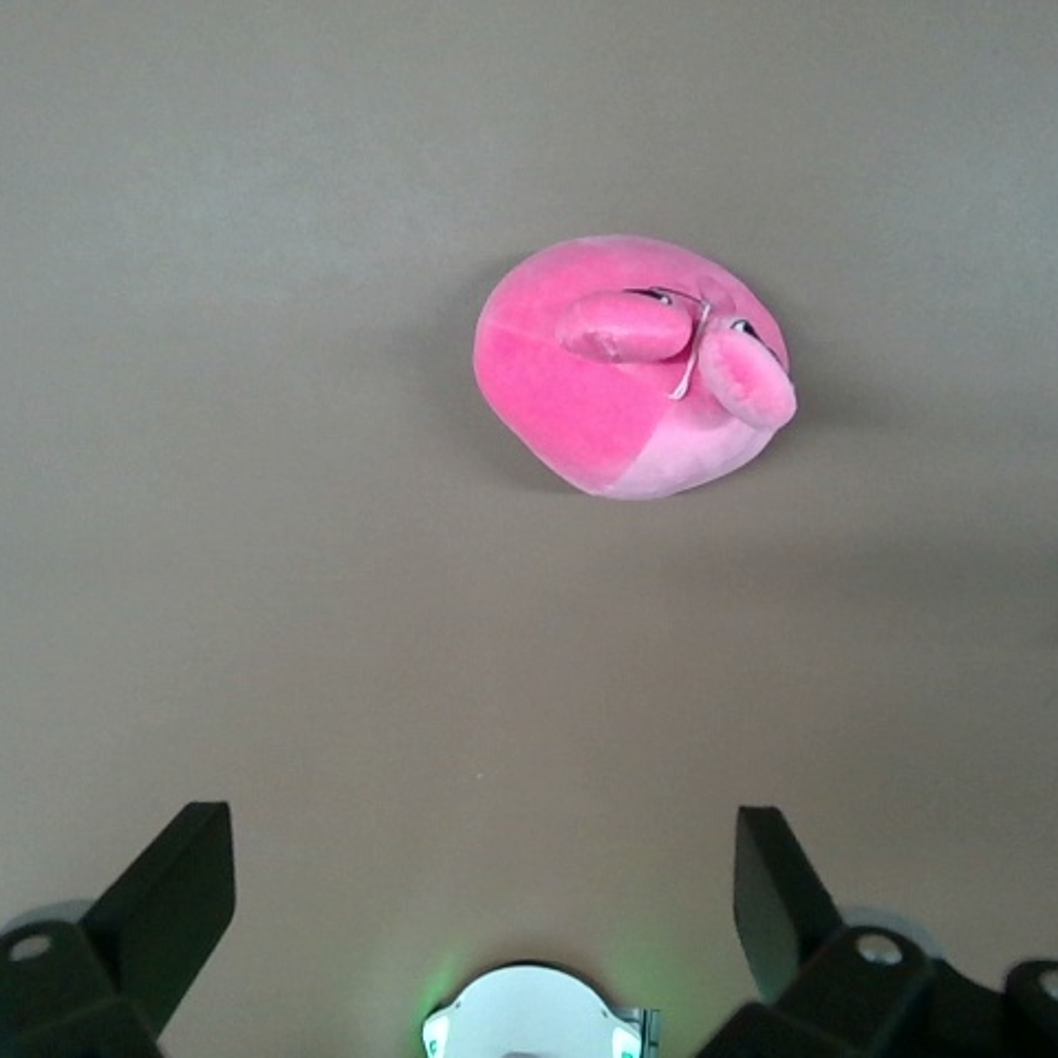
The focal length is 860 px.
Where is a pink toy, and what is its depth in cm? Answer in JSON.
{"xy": [629, 358], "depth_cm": 40.9}
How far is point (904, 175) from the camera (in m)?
0.54
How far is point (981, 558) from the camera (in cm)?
59.8
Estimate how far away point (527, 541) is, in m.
0.62
